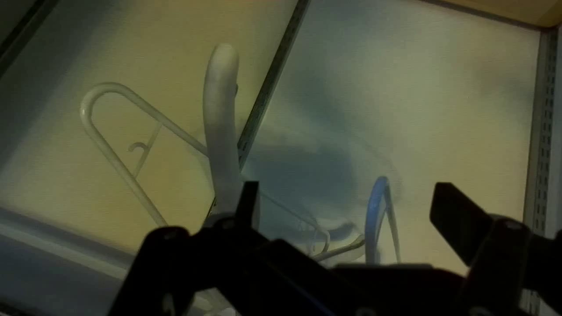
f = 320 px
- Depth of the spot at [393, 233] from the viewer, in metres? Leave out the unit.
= 0.646
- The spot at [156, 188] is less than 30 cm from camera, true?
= no
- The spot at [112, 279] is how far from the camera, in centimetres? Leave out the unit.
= 60.1
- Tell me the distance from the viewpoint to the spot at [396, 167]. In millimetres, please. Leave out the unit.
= 687
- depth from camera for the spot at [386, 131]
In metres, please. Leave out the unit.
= 0.711
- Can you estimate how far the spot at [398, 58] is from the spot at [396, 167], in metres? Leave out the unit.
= 0.274
